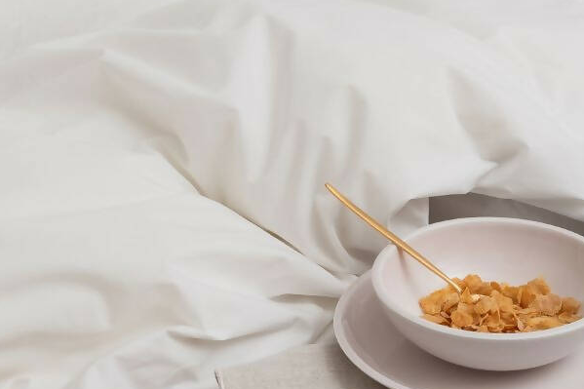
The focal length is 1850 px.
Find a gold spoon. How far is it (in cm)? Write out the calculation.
Location: (393, 238)
Opposite edges: (326, 186), (461, 290)
Apparent size = √((461 - 326)² + (290 - 186)²) = 170 px
Physical size ≈ 11.5 cm
Distance from the camera = focal length · physical size / apparent size = 1850 · 11.5 / 170 = 125.1 cm
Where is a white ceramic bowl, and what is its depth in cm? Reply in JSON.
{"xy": [503, 265], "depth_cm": 128.1}
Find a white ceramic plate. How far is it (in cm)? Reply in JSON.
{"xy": [495, 388], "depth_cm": 118.0}
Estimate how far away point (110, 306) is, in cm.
122.1
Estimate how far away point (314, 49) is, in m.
1.34
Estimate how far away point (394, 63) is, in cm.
133.0
